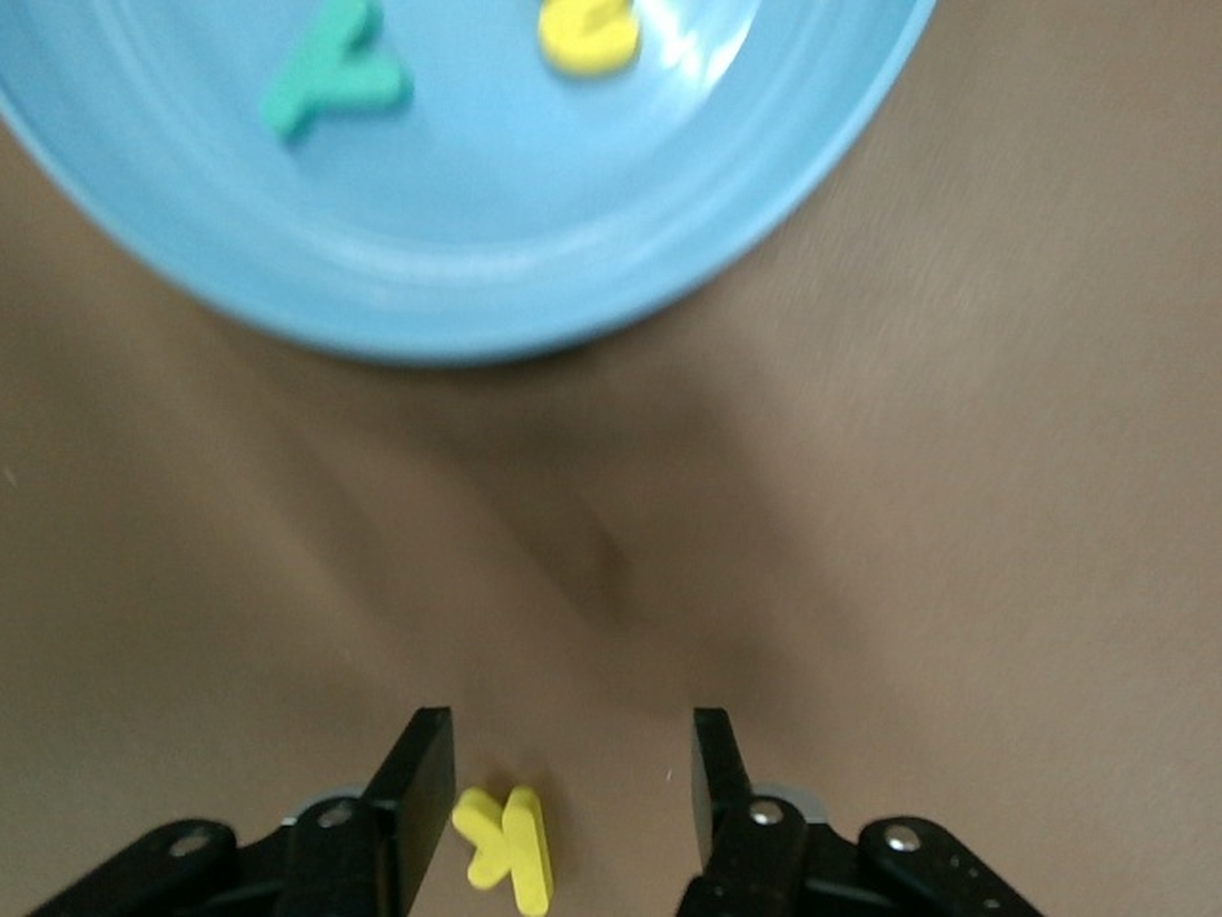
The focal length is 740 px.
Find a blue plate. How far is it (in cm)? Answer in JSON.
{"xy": [520, 211], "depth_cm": 15.7}
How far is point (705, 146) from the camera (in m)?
0.149
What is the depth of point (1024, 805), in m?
0.185
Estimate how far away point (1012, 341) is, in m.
0.161
